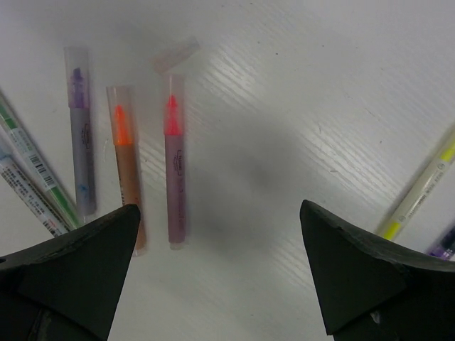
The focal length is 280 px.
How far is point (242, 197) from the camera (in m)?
0.20
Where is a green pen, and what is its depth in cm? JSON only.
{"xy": [19, 138], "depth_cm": 19.6}
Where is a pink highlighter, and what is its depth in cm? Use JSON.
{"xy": [174, 127], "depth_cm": 18.9}
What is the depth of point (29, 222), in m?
0.21
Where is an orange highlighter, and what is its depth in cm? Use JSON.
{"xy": [119, 95], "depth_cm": 18.9}
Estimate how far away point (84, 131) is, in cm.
19.2
